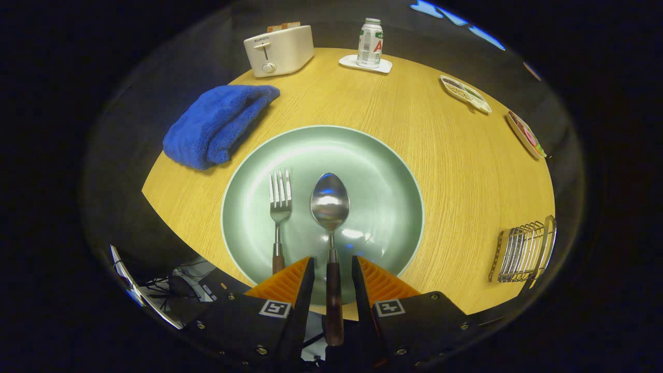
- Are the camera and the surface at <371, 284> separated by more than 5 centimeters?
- yes
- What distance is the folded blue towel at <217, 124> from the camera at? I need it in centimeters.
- 14.7 centimeters
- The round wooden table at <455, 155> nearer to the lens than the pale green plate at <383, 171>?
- no
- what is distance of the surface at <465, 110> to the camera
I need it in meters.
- 0.245 meters
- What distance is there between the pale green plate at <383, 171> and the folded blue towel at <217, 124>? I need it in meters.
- 0.201 meters
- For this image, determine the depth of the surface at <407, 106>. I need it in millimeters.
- 235 millimeters
